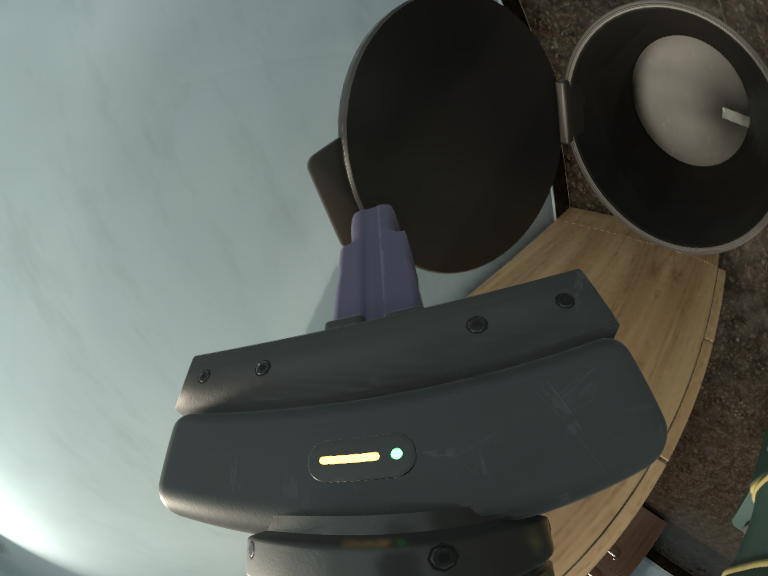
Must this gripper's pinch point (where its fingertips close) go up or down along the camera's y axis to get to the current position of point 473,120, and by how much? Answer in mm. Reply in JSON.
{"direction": "up", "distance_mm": 96}

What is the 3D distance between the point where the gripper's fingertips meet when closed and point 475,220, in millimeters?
131

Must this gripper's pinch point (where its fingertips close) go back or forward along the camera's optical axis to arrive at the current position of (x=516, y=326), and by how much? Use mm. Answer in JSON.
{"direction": "back", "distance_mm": 93}

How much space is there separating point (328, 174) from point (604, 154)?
345mm

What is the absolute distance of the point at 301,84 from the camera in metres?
0.296

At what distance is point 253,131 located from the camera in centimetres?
29.0

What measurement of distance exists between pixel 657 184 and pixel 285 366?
1.624ft

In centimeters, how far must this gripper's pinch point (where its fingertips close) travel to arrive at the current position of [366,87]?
8.8

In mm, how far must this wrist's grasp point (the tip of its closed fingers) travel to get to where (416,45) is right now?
127

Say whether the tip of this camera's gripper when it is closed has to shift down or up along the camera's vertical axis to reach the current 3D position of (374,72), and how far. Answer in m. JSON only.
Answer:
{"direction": "up", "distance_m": 0.098}

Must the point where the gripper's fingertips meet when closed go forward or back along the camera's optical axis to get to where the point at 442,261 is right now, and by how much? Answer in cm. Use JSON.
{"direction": "forward", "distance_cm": 10.2}

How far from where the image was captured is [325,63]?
298 mm

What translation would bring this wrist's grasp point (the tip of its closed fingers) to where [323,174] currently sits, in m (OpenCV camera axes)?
(-0.033, -0.037, 0.022)

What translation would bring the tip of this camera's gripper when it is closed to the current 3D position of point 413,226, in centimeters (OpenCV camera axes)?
(2.5, -1.3, 6.9)

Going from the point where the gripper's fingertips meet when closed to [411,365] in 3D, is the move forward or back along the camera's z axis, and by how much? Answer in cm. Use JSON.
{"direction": "back", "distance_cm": 9.2}

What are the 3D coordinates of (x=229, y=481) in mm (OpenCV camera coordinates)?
(-31, 38, 45)

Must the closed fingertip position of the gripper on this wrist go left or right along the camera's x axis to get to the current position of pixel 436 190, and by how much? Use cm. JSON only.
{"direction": "right", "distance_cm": 4.3}

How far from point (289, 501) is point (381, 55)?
20.7 centimetres

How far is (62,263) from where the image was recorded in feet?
0.682

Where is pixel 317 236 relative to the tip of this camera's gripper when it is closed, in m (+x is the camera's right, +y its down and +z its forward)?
(-0.081, -0.033, 0.224)
